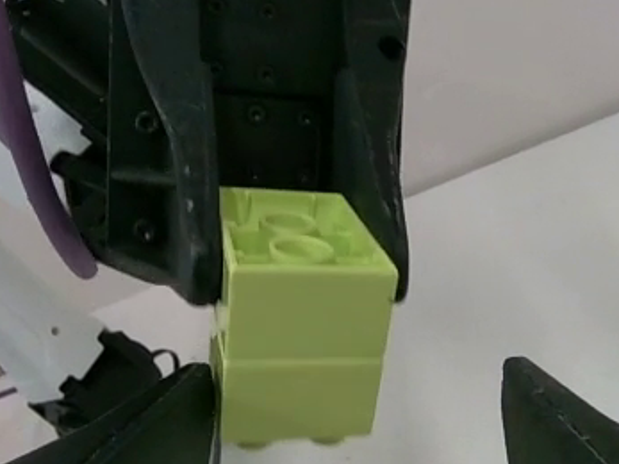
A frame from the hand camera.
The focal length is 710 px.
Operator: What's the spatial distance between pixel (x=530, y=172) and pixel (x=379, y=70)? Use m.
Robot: ~0.585 meters.
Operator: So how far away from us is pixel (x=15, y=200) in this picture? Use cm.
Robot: ~36.4 centimeters.
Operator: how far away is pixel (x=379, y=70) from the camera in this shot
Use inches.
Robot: ~7.4 inches.
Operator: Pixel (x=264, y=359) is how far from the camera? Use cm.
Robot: ~13.4 centimeters.
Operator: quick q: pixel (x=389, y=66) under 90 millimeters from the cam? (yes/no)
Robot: No.
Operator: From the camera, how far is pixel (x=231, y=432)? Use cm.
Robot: ~13.9 centimeters.
